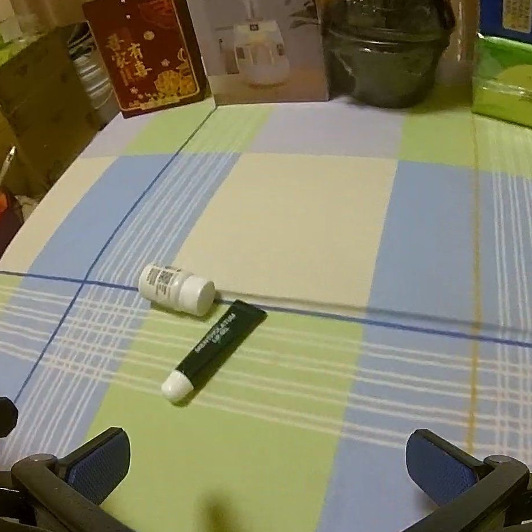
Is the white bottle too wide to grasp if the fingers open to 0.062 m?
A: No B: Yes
A

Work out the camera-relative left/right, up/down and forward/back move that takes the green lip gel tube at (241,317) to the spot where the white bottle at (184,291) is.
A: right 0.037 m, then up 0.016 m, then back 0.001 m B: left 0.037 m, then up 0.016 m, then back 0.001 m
B

